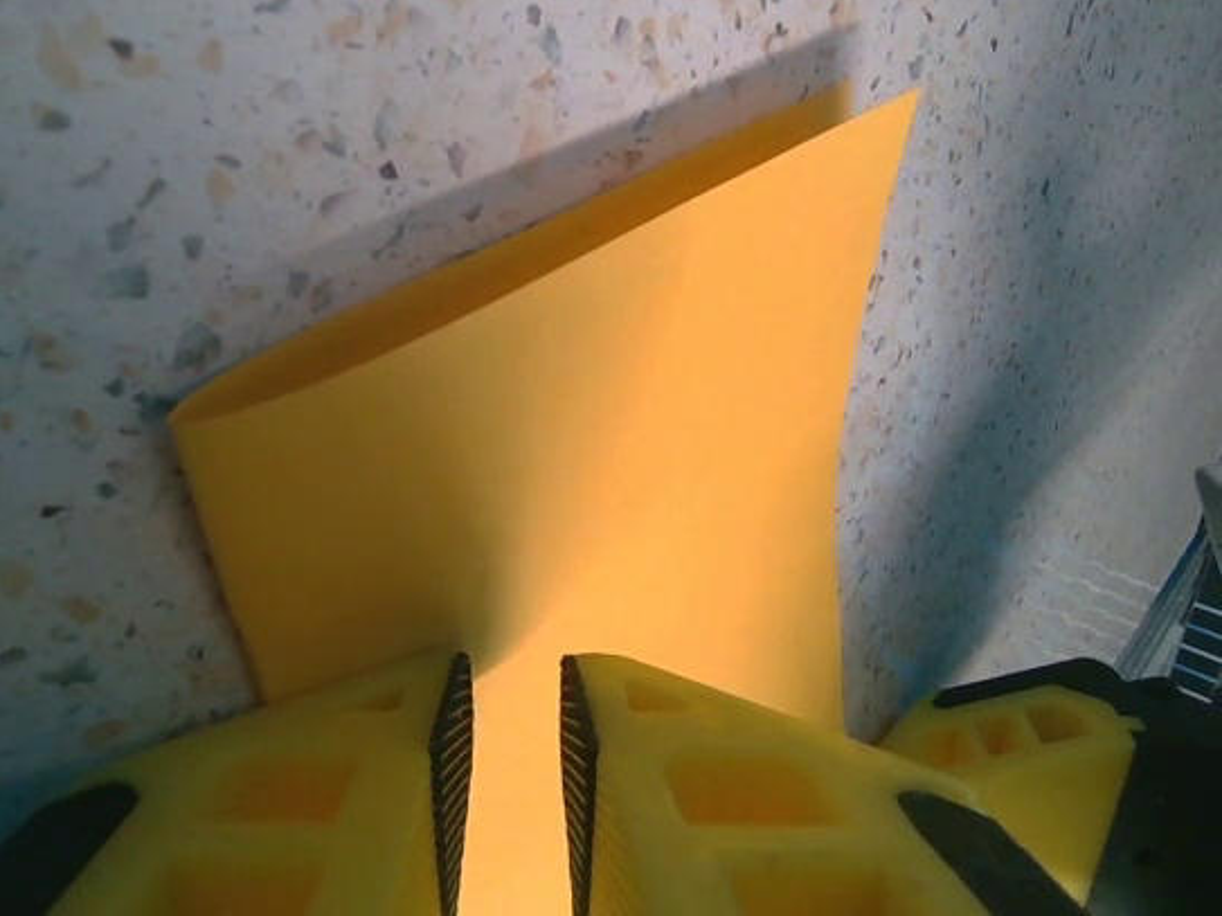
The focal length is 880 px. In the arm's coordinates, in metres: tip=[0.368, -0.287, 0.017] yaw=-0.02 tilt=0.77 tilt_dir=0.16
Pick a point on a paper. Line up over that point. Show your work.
Paper: pixel (559, 448)
Spot straight below the gripper: (488, 678)
Error right in the image ≈ 0.010 m
Error up in the image ≈ 0.024 m
Image right, in the arm's axes = (cos(yaw), sin(yaw)) = (cos(-0.02), sin(-0.02)) = (1.000, -0.020)
Image up, in the arm's axes = (-sin(yaw), cos(yaw)) = (0.020, 1.000)
Move = error right · image right + error up · image up = 0.010 · (1.000, -0.020) + 0.024 · (0.020, 1.000) = (0.010, 0.024) m
Target = tip + move = (0.368, -0.287) + (0.010, 0.024) = (0.378, -0.263) m
Distance to move = √(0.010² + 0.024²) = 0.026 m
Lined up before moving (within 0.02 m)? 0.026 ≥ 0.02, so no
